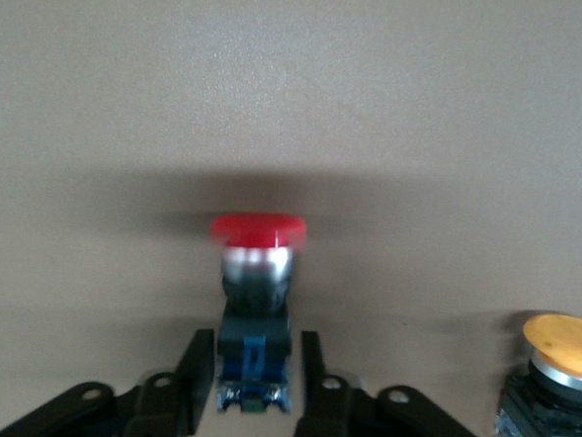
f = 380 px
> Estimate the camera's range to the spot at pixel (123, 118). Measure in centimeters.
Estimated at 16.1 cm.
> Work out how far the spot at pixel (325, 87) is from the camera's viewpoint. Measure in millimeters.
Somewhere near 162 mm.
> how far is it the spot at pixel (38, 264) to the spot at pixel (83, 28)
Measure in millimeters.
~106 mm
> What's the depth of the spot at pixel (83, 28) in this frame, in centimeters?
Estimated at 15.4 cm.
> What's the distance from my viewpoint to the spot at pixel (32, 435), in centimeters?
The depth is 9.4 cm.
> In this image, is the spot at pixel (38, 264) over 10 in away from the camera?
no
